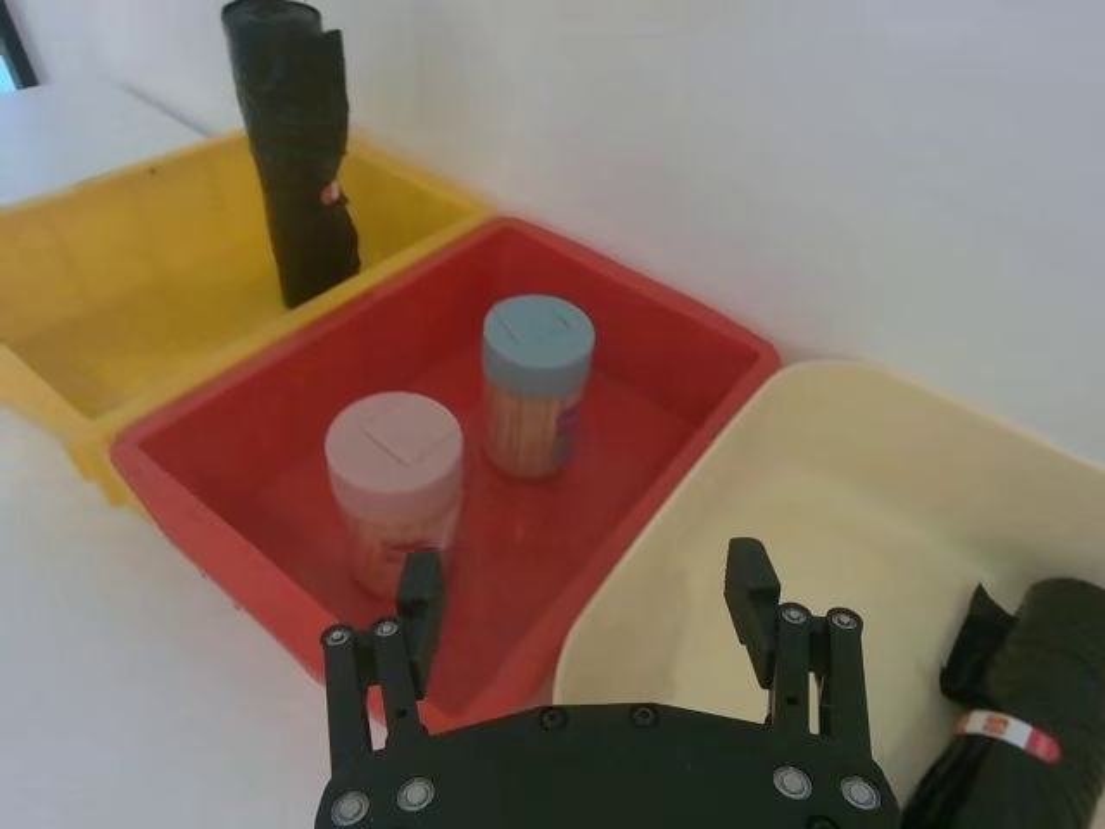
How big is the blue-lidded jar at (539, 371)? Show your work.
True span ~ 8.9 cm
Edges: (539, 296), (539, 477)
Span in pixels = 477 - 296 = 181 px
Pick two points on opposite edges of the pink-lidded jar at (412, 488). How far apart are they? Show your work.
True span ~ 4.6 cm
Edges: (338, 507), (461, 477)
Span in pixels = sqrt((461 - 338)**2 + (507 - 477)**2) = 127 px
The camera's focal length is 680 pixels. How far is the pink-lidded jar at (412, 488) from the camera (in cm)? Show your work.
Depth = focal length * true span / span in pixels = 680 * 4.6 / 127 = 24.6 cm
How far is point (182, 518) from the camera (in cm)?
23.4
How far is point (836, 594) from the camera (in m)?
0.324
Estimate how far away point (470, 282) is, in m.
0.381
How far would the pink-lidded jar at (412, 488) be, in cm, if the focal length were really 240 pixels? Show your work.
Depth = focal length * true span / span in pixels = 240 * 4.6 / 127 = 8.7 cm
